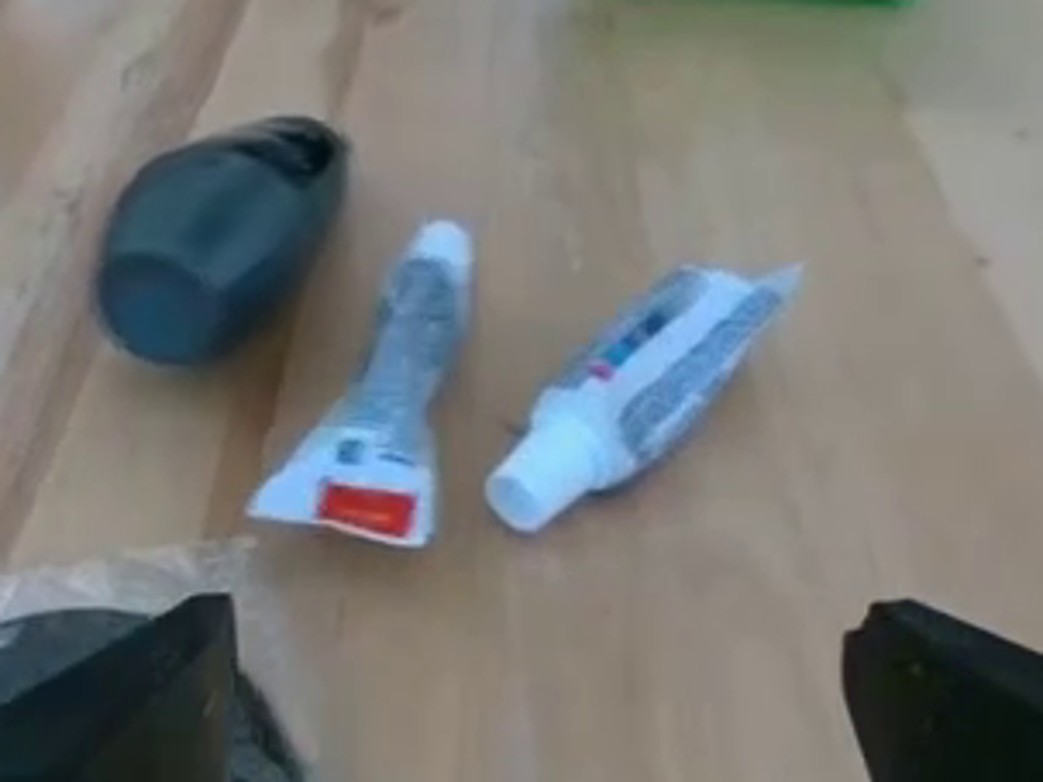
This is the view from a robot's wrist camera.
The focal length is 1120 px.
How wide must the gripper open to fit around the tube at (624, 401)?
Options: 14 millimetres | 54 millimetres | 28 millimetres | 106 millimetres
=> 28 millimetres
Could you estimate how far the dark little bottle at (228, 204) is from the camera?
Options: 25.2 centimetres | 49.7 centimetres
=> 25.2 centimetres
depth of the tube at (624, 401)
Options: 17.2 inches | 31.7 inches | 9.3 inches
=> 9.3 inches
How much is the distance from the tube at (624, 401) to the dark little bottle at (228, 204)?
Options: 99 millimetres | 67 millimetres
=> 99 millimetres
